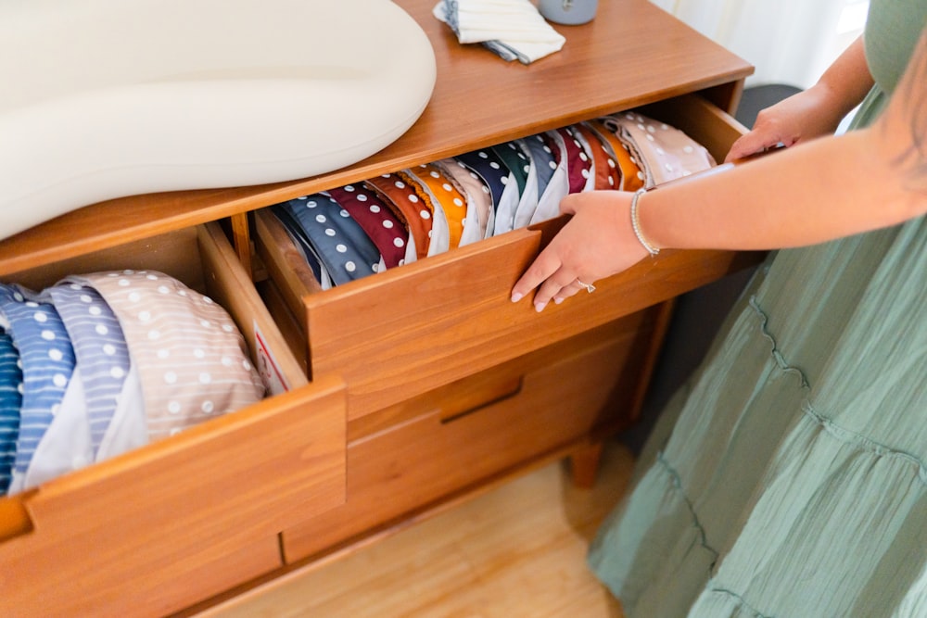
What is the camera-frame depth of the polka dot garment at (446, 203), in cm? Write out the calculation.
Edge pixels: (416, 166), (459, 246)
Real span across the view ≈ 10.4 cm
Apparent span = √((459 − 416)² + (246 − 166)²) = 91 px
Focal length ≈ 810 px
Distance = focal length × real span ÷ apparent span = 810 × 10.4 ÷ 91 = 92.6 cm
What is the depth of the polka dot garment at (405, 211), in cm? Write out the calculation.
Edge pixels: (373, 178), (426, 257)
Real span across the view ≈ 10.7 cm
Apparent span = √((426 − 373)² + (257 − 178)²) = 95 px
Distance = focal length × real span ÷ apparent span = 810 × 10.7 ÷ 95 = 91.2 cm
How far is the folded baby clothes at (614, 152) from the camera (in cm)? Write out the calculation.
Edge pixels: (597, 118), (636, 190)
Real span across the view ≈ 10.3 cm
Apparent span = √((636 − 597)² + (190 − 118)²) = 82 px
Distance = focal length × real span ÷ apparent span = 810 × 10.3 ÷ 82 = 101.7 cm
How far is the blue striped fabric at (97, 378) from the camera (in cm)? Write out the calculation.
Edge pixels: (43, 290), (96, 456)
Real span across the view ≈ 16.4 cm
Apparent span = √((96 − 43)² + (456 − 290)²) = 174 px
Distance = focal length × real span ÷ apparent span = 810 × 16.4 ÷ 174 = 76.3 cm
